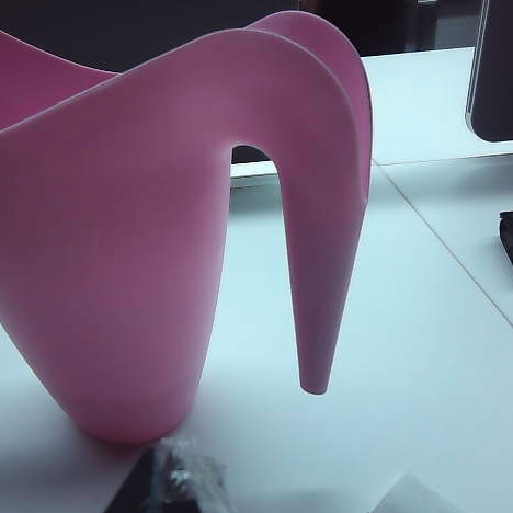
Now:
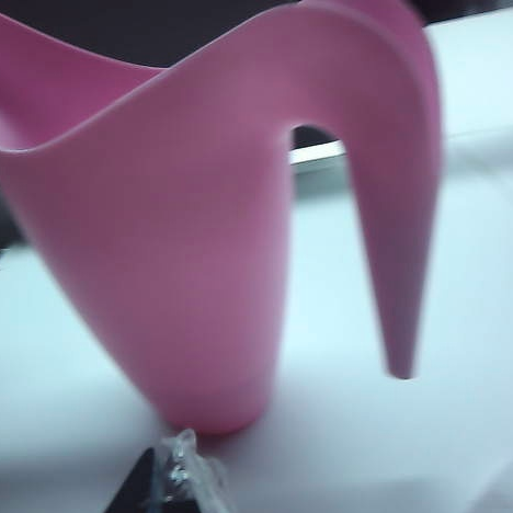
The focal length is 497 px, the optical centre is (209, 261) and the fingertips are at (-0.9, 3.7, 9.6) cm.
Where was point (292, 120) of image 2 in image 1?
[232, 138]
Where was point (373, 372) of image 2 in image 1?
[288, 385]
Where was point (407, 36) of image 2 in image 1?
[343, 73]
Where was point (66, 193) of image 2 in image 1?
[1, 191]
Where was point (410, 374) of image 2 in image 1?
[323, 389]
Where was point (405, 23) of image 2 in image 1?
[342, 60]
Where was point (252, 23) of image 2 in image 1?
[203, 41]
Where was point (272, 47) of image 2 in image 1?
[215, 69]
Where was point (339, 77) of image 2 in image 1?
[277, 104]
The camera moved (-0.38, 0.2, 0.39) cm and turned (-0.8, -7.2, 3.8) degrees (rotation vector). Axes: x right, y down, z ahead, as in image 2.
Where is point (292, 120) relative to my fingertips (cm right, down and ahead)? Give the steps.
Same point in image 1: (232, 138)
Lens distortion: small
Corrected for the turn = (232, 138) rotated by (0.8, 7.2, -3.8) degrees = (287, 126)
Parallax in y = 126 - 120 = 6 px, too small to triangulate
Depth by eye ≈ 17.3 cm
Right of the camera = (x - centre x) × depth / focal length = (292 - 209) × 17.3 / 497 = 2.9 cm
Down from the camera = (y - centre y) × depth / focal length = (120 - 261) × 17.3 / 497 = -4.9 cm
Offset = (right, down, depth) - fingertips = (2.9, -4.9, 17.3) - (-0.9, 3.7, 9.6) = (3.8, -8.6, 7.7) cm
Is that point where the fingertips would close? no
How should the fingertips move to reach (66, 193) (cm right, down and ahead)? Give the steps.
Same point in image 1: (1, 191)
Lens distortion: small
Corrected for the turn = (1, 191) rotated by (0.8, 7.2, -3.8) degrees = (67, 198)
Parallax in y = 198 - 193 = 5 px, too small to triangulate
Depth by eye ≈ 17.6 cm
Right of the camera = (x - centre x) × depth / focal length = (66 - 209) × 17.6 / 497 = -5.1 cm
Down from the camera = (y - centre y) × depth / focal length = (193 - 261) × 17.6 / 497 = -2.4 cm
Offset = (right, down, depth) - fingertips = (-5.1, -2.4, 17.6) - (-0.9, 3.7, 9.6) = (-4.2, -6.1, 8.0) cm
Is that point where the fingertips would close? no
